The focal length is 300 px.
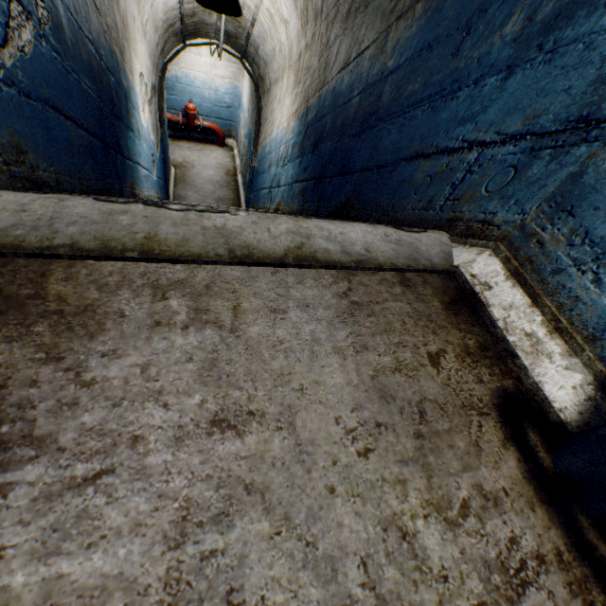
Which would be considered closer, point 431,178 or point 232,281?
point 232,281

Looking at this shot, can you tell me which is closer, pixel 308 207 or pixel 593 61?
pixel 593 61

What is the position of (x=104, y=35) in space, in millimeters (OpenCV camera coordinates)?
(-1372, -1850, 2096)

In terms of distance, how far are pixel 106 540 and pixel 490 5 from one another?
6.65ft

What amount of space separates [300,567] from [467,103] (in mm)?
1695

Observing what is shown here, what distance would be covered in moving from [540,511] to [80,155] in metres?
2.40

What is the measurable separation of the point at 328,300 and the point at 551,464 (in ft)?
2.50

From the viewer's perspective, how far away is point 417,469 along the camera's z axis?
28.4 inches

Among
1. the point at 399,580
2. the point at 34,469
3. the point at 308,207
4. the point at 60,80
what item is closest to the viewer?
the point at 34,469

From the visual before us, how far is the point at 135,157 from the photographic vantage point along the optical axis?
315 cm

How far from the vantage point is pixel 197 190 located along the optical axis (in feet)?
23.6

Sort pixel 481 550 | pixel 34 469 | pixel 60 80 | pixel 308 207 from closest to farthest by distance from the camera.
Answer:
pixel 34 469 < pixel 481 550 < pixel 60 80 < pixel 308 207

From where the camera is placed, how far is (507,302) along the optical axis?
1081 mm

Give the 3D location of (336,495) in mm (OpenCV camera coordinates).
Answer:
(71, 408, 642)

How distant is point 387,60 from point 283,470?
227 centimetres

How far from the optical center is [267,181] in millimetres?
5023

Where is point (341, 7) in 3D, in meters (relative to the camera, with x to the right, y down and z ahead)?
(0.31, -2.36, 2.42)

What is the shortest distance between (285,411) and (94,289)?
0.58 meters

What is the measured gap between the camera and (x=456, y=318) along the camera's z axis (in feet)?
3.58

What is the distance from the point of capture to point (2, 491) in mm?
513

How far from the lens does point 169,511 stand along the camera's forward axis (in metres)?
0.55

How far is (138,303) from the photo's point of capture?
795mm

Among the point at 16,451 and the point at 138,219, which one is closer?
the point at 16,451
